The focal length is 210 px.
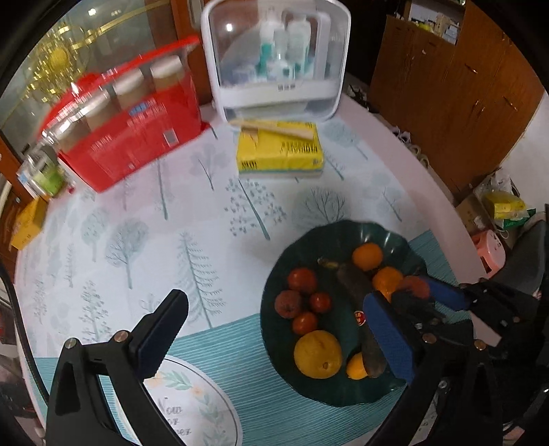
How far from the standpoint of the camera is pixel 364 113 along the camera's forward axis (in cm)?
43.9

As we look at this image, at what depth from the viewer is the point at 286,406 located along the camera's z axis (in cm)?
19.1

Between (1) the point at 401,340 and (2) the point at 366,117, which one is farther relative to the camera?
(2) the point at 366,117

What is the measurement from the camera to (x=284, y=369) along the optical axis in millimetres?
194

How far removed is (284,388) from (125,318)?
9.42 inches

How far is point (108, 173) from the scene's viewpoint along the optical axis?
0.310m

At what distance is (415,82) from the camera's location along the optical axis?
1061 mm

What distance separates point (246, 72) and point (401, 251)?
1.384 ft

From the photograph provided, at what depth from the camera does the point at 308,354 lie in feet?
0.593

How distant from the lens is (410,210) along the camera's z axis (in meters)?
0.311

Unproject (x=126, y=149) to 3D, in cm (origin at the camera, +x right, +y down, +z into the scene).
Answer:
(-26.9, -15.3, 29.6)

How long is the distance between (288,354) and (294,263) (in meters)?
0.109

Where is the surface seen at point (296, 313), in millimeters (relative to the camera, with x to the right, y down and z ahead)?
(25, 89, 220)

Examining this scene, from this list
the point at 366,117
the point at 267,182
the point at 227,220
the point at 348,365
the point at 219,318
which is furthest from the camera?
the point at 366,117

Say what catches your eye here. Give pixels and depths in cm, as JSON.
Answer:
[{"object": "yellow pack", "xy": [280, 151], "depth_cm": 29.5}, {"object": "large yellow citrus", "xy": [318, 354], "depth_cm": 17.7}]

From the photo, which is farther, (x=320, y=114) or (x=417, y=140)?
(x=417, y=140)

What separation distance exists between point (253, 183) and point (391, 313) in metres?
0.292

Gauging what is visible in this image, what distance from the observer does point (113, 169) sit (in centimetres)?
31.1
